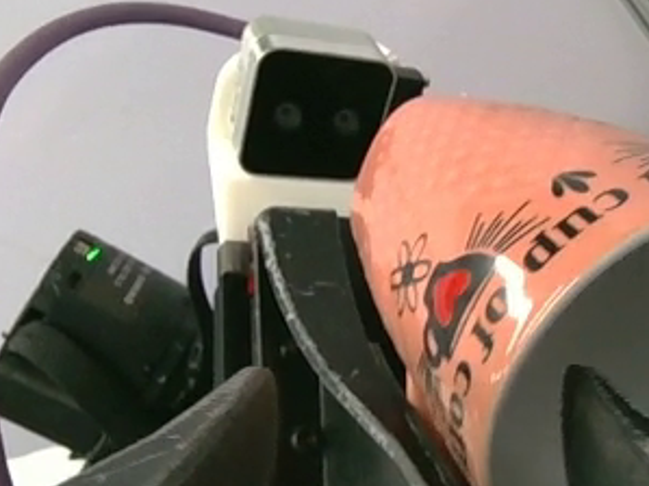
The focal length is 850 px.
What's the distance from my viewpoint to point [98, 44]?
73.6 centimeters, roughly.
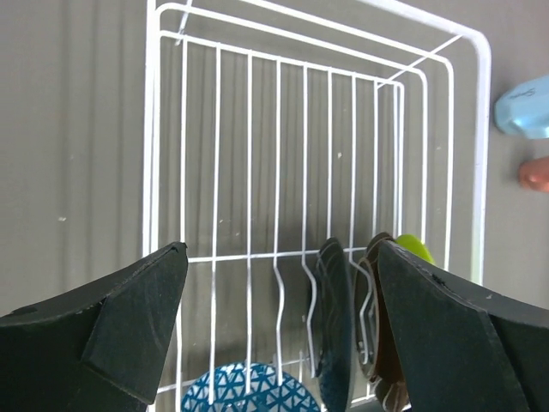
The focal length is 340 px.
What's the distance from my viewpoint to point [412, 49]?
34.6 centimeters, roughly.
